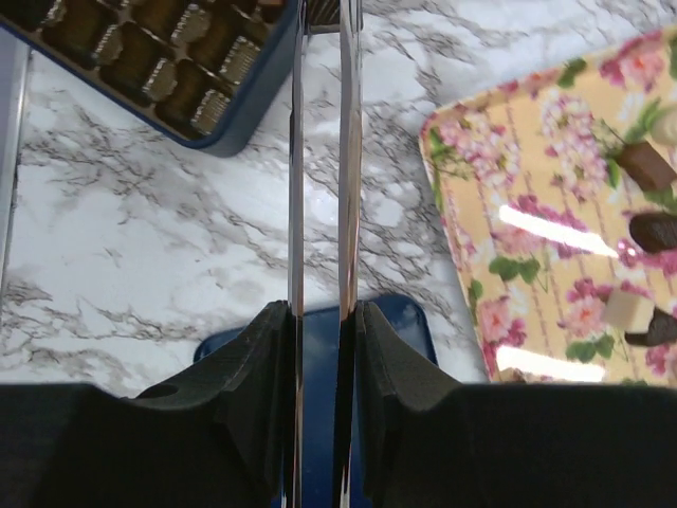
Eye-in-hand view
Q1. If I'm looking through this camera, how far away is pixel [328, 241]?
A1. I'd estimate 12.6 in.

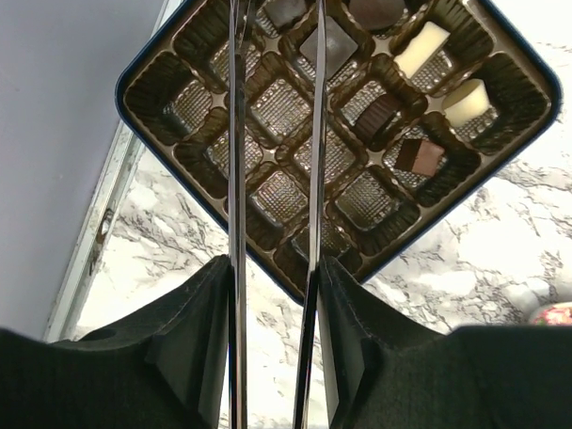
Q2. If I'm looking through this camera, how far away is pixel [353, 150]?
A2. I'd estimate 9.8 in.

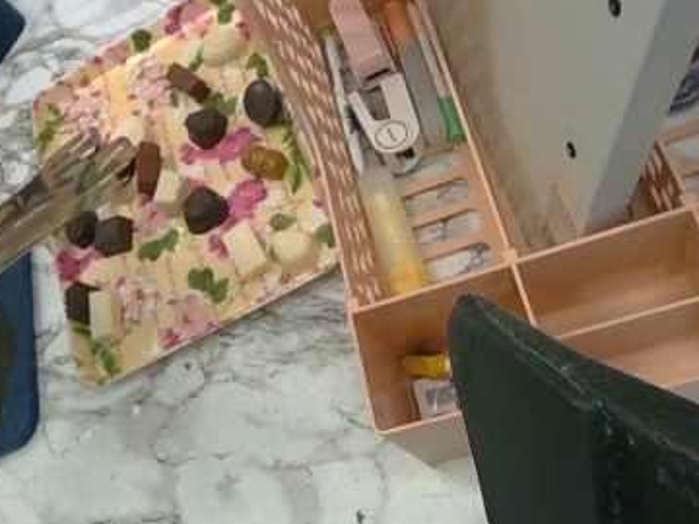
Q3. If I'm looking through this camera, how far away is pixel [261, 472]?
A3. I'd estimate 18.3 in.

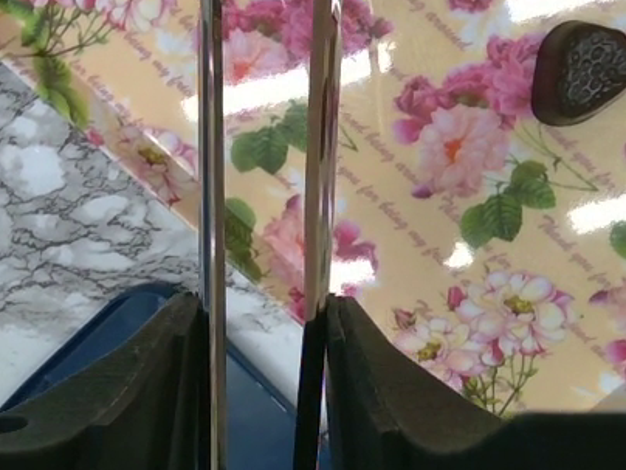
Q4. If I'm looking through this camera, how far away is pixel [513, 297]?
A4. I'd estimate 8.9 in.

